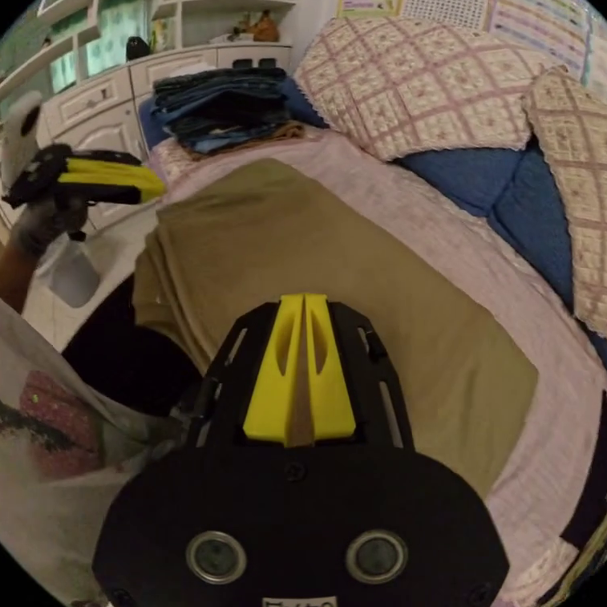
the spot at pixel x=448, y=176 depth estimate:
46.7 cm
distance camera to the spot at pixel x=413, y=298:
28.4 cm
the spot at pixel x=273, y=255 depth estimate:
27.8 cm
